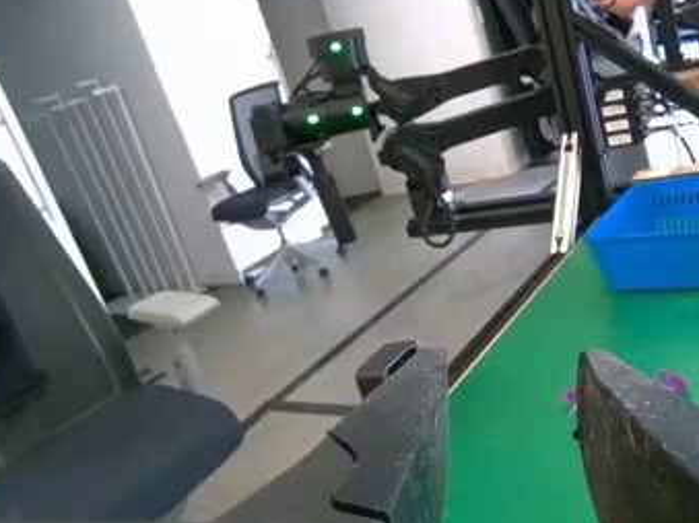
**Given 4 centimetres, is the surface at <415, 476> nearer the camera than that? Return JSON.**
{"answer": false}

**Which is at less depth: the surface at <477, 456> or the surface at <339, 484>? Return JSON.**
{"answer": "surface at <339, 484>"}

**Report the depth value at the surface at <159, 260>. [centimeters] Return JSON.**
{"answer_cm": 369}

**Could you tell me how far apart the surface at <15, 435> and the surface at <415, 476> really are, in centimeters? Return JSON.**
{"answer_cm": 159}

